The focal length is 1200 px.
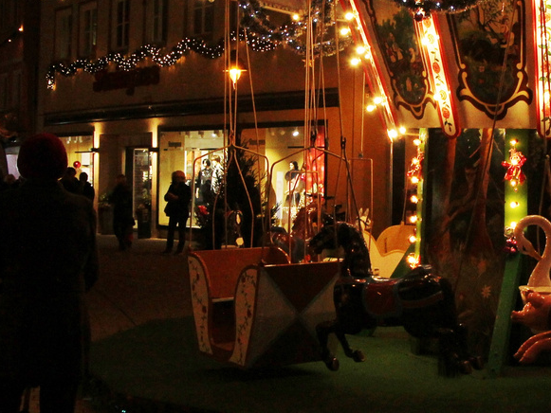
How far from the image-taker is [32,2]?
1386 inches

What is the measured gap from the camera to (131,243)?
25751mm

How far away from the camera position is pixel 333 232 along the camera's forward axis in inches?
374

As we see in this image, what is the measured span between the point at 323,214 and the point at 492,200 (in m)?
1.42

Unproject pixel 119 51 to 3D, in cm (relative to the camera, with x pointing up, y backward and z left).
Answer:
(383, -2995, 384)

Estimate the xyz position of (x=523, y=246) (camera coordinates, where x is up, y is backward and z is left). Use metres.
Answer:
(-0.32, -9.41, -1.95)

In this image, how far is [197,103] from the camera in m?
26.5

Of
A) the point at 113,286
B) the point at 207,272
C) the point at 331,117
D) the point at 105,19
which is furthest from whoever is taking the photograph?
the point at 105,19

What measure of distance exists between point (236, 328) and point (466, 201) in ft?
8.57

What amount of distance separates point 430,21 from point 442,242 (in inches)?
74.8

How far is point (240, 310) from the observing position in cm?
854

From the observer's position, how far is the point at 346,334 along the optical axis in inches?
431

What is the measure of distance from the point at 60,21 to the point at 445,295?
87.8ft

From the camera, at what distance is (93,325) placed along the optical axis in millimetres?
12643

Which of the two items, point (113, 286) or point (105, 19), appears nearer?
point (113, 286)

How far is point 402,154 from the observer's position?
1217cm

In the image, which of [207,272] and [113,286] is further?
[113,286]

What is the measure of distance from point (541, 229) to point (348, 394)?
2482mm

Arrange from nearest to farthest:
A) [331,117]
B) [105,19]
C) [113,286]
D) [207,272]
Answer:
[207,272] < [113,286] < [331,117] < [105,19]

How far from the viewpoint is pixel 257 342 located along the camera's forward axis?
8383 millimetres

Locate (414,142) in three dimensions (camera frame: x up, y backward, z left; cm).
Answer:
(64, -1209, -141)

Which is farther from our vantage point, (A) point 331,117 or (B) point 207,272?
(A) point 331,117

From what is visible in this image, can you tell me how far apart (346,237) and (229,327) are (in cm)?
116
